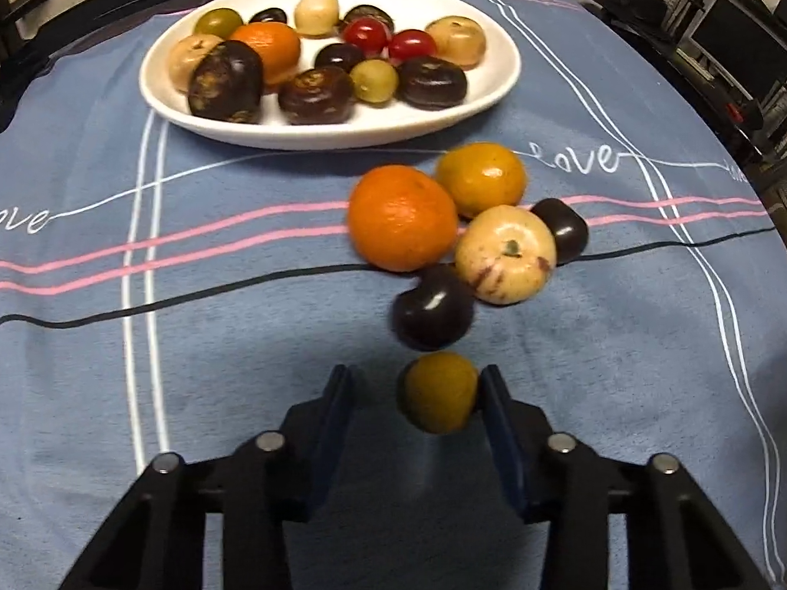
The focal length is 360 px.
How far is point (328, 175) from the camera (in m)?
0.17
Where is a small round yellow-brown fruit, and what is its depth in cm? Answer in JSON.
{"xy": [438, 398], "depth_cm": 11.0}
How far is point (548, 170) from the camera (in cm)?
19.6
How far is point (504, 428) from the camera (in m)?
0.09
